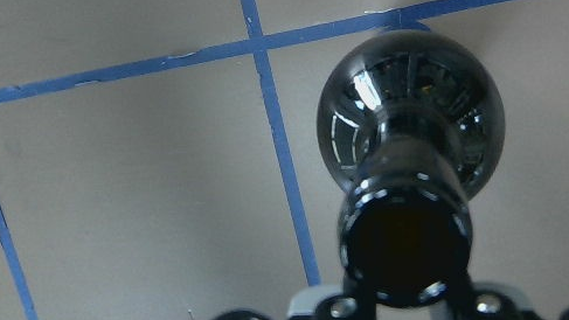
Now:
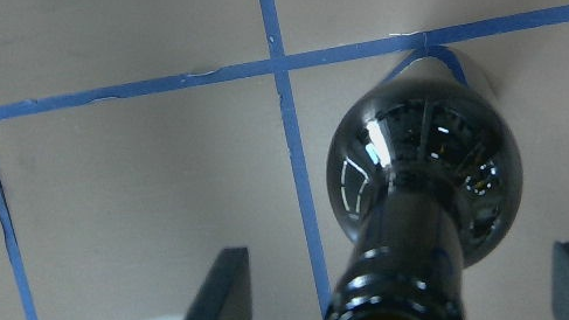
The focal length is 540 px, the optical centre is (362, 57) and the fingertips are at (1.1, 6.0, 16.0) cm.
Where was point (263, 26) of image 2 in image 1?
[241, 7]
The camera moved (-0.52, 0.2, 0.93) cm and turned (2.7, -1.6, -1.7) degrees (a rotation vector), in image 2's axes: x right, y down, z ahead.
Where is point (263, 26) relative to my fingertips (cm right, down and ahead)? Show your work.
In image 1: (241, 7)
Lens distortion: small
Corrected for the turn = (241, 7) rotated by (-2.7, 1.6, 1.7) degrees = (258, 29)
Parallax in x = 258 - 263 = -5 px, too small to triangulate
Depth by eye ≈ 35.9 cm
Right of the camera = (x - centre x) × depth / focal length = (263 - 362) × 35.9 / 540 = -6.6 cm
Down from the camera = (y - centre y) × depth / focal length = (26 - 57) × 35.9 / 540 = -2.1 cm
Offset = (right, down, depth) - fingertips = (-6.6, -2.1, 35.9) - (1.1, 6.0, 16.0) = (-7.7, -8.1, 19.9) cm
Would closing now pinch that exact spot? no
